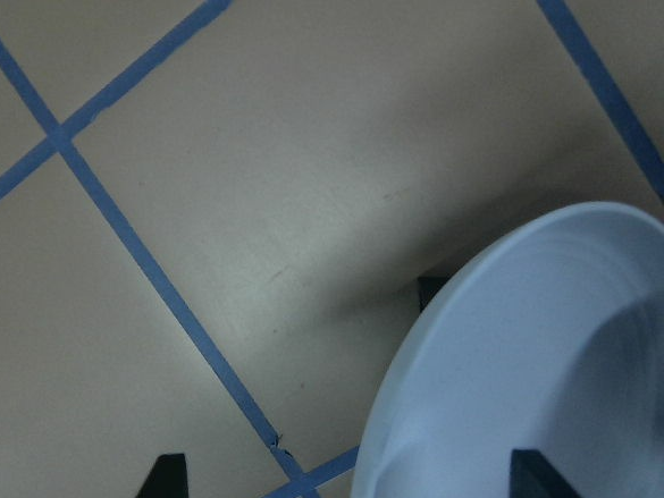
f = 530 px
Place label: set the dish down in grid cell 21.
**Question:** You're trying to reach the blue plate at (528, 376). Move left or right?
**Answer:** right

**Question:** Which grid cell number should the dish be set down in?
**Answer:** Grid cell 21

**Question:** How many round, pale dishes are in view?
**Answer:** There is one pale dish in view.

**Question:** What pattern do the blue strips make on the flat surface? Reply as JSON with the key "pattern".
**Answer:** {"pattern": "grid"}

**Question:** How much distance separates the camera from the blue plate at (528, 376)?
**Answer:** ~22.3 centimeters

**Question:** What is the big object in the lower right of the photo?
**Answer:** A pale plate or shallow bowl

